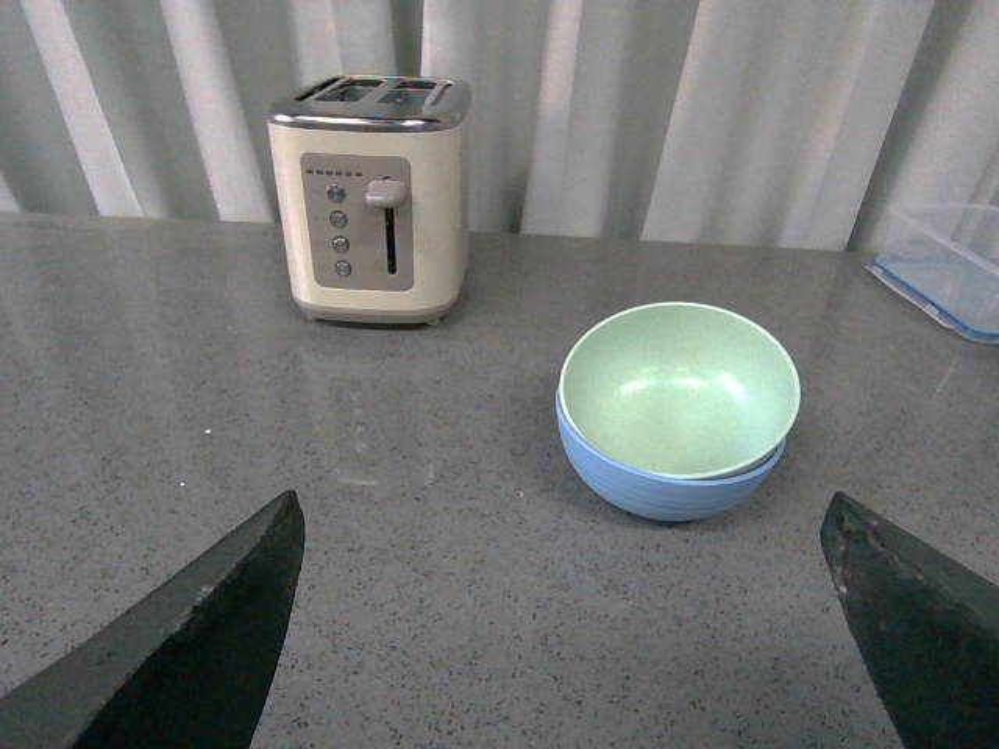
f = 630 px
* **tool tip to the green bowl near (x=678, y=389) along axis:** 281 mm
* **end effector tip to the blue bowl near (x=650, y=495) distance:** 245 mm
* **the green bowl near (x=678, y=389) sideways distance from gripper:** right 111 mm
